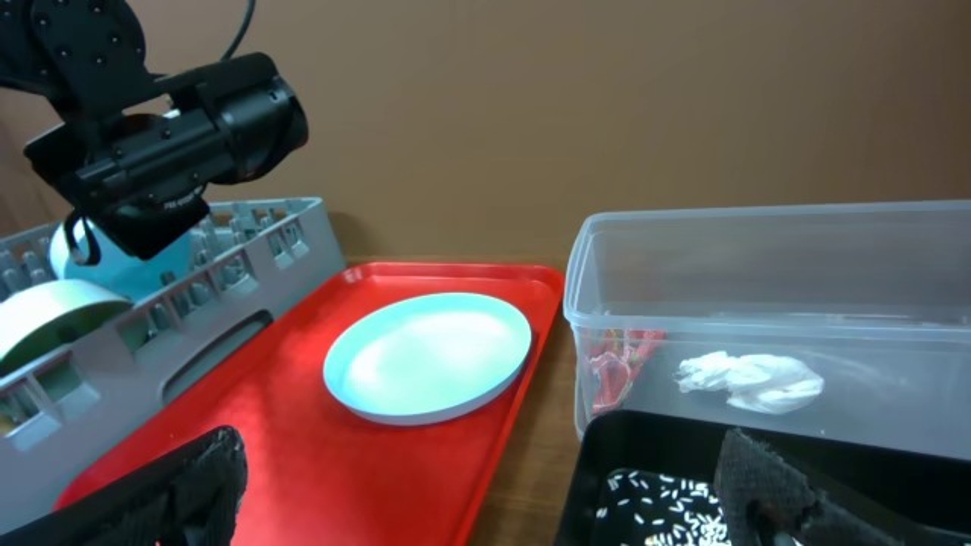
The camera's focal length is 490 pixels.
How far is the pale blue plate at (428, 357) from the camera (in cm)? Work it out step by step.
Actual size ≈ 18.5 cm
Edge pixels: (327, 384), (531, 333)
Apparent size = √((531 - 327)² + (384 - 333)²) = 210 px
Distance = focal length × actual size / apparent size = 490 × 18.5 / 210 = 43.2 cm
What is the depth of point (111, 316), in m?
0.394
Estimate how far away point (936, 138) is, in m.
0.455
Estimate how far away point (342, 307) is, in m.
0.573
